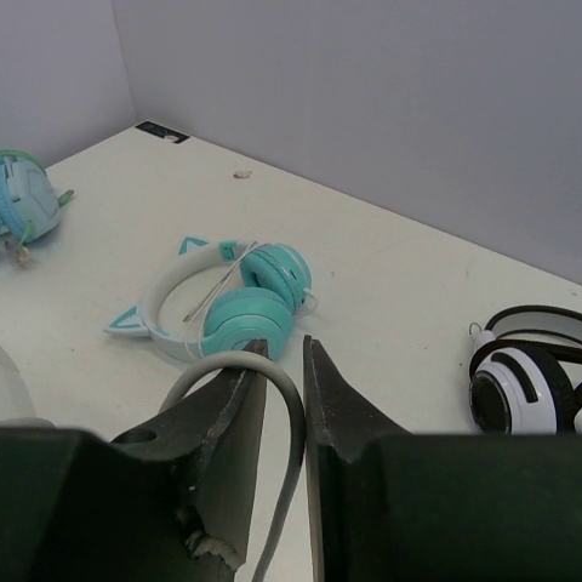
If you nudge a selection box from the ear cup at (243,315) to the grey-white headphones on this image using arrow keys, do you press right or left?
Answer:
right
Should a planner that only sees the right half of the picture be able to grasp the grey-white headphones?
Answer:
yes
